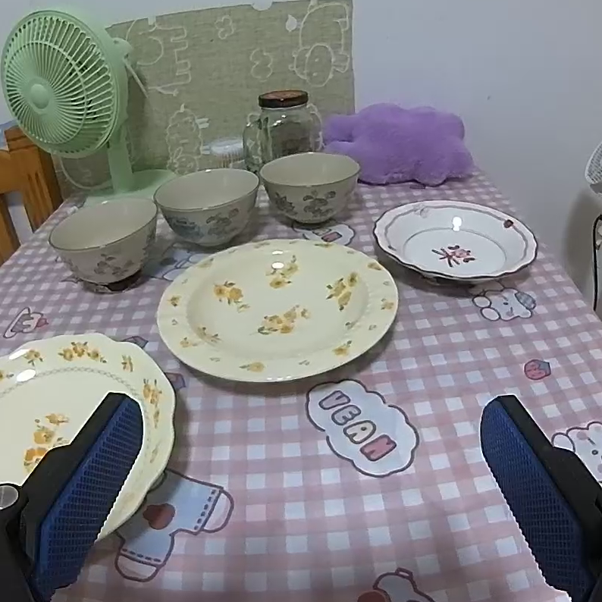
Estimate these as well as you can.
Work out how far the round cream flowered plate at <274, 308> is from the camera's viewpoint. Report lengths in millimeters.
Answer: 432 millimeters
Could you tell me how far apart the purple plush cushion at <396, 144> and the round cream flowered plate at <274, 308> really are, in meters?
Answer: 0.357 meters
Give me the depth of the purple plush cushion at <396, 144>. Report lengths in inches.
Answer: 26.0 inches
